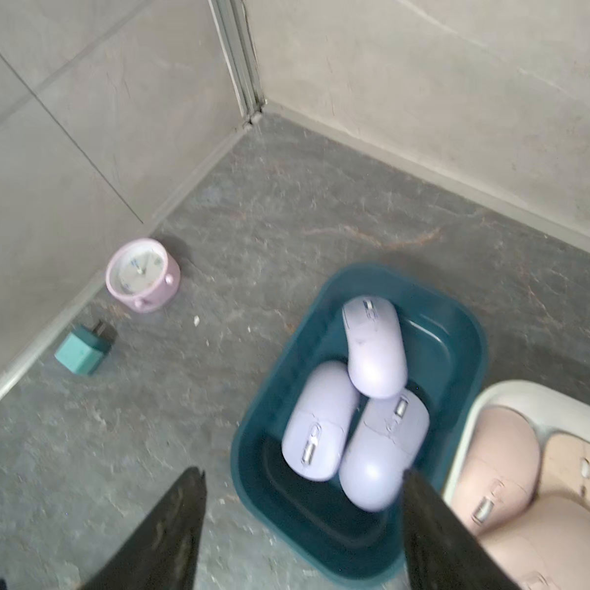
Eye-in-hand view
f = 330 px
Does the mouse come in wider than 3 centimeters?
yes

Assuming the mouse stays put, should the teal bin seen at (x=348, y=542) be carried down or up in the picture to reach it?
up

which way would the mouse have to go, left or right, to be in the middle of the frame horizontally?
left

